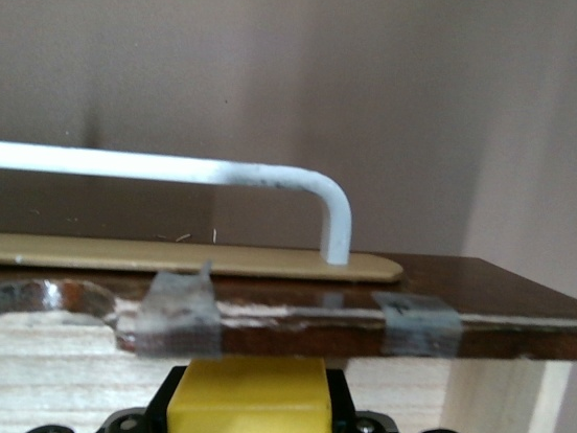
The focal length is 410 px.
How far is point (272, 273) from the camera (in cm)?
12.2
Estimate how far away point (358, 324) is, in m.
0.101
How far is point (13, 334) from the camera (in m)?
0.235
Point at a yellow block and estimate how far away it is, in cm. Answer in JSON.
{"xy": [250, 418], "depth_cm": 11.9}
